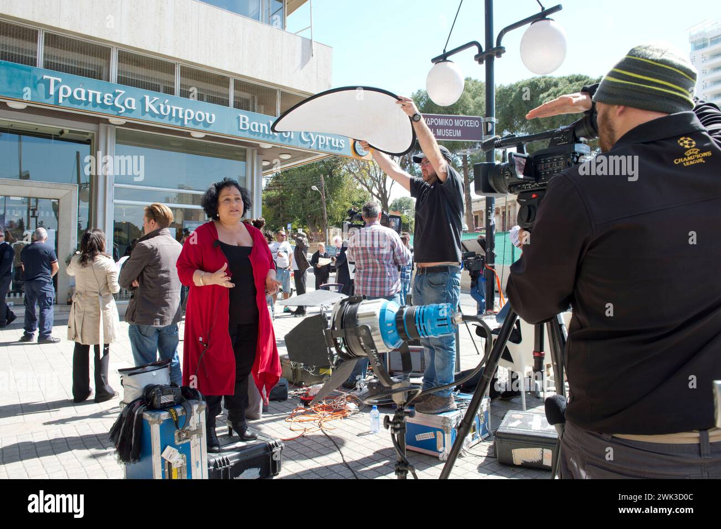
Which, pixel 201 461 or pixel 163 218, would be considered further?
pixel 163 218

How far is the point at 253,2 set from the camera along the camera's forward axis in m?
13.0

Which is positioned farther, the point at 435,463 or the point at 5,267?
the point at 5,267

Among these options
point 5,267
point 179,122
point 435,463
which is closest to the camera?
point 435,463

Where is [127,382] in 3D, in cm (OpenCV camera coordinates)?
(-146, 74, 297)

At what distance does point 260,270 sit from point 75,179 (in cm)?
998

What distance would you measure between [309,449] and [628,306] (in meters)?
3.03

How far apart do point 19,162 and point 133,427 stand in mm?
10663

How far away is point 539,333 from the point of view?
236cm

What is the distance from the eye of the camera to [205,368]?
3.12 metres

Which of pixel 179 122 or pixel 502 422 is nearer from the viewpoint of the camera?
pixel 502 422

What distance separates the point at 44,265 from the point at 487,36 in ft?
25.4

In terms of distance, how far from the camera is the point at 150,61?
37.0 feet

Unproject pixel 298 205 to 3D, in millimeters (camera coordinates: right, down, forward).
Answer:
(-5969, -5677, 45312)

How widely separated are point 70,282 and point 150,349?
330 inches

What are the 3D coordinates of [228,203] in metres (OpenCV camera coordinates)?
(-0.93, -0.44, 3.36)

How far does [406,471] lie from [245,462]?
1.75m

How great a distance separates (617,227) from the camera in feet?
3.89

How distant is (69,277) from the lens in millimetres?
11062

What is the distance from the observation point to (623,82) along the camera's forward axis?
1300 mm

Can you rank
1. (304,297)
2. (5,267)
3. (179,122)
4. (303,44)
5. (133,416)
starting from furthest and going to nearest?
1. (303,44)
2. (179,122)
3. (5,267)
4. (304,297)
5. (133,416)

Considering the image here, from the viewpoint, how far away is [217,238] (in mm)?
3328

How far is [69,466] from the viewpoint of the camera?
343cm
